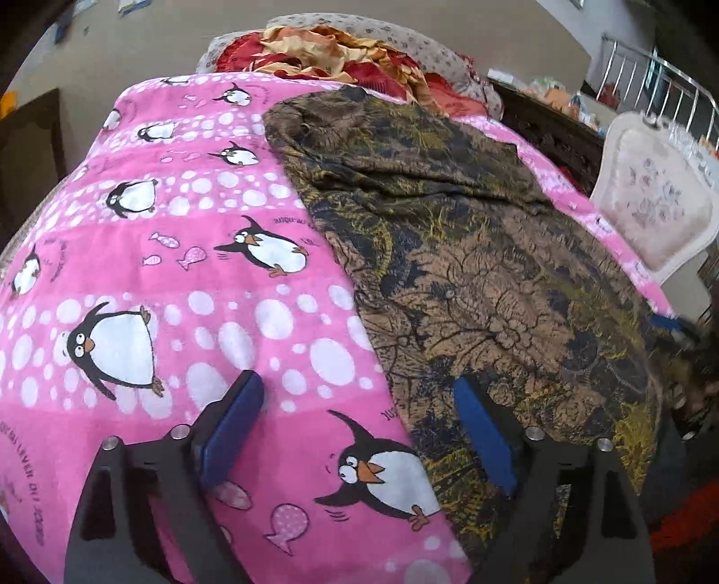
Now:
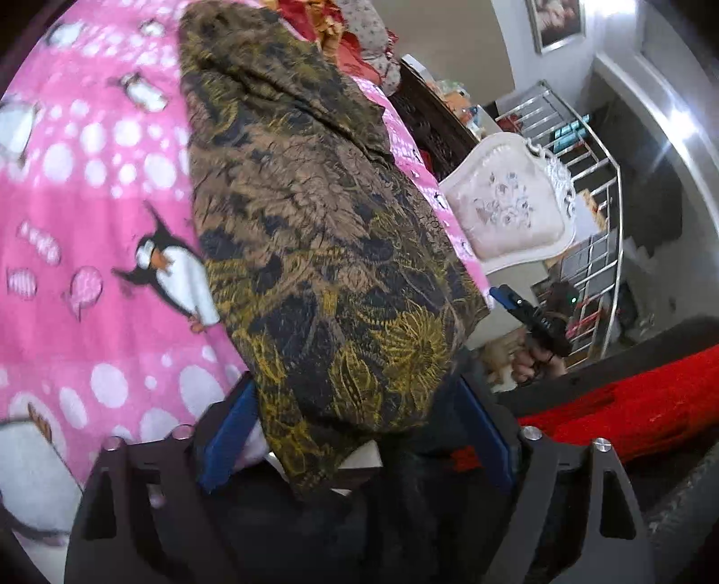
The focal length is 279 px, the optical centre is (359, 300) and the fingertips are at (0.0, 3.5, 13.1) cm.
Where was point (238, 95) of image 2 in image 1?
[381, 208]
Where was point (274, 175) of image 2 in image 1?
[467, 313]
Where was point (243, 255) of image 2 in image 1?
[462, 440]
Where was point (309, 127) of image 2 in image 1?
[472, 217]
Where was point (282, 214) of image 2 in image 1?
[488, 361]
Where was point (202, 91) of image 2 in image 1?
[339, 222]
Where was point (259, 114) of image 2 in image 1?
[414, 223]
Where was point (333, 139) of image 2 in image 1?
[495, 213]
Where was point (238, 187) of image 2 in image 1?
[434, 349]
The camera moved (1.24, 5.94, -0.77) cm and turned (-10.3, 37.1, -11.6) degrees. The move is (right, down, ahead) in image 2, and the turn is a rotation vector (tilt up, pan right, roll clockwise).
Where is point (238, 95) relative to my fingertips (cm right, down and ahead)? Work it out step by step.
In image 1: (381, 208)
Lens distortion: too large to triangulate
Depth ~ 16.4 cm
Right of the camera ~ -9.8 cm
Down from the camera ~ -16.6 cm
From the fingertips = (right, down, depth) - fingertips = (-9.8, -16.6, 16.4) - (0.0, 3.5, 13.1) = (-9.8, -20.1, 3.3) cm
Between the fingers? no
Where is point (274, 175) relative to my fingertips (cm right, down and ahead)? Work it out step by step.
In image 1: (467, 313)
Lens distortion: too large to triangulate
Depth ~ 15.8 cm
Right of the camera ~ -5.4 cm
Down from the camera ~ -7.9 cm
From the fingertips = (right, down, depth) - fingertips = (-5.4, -7.9, 15.8) - (0.0, 3.5, 13.1) = (-5.4, -11.4, 2.7) cm
Between the fingers? no
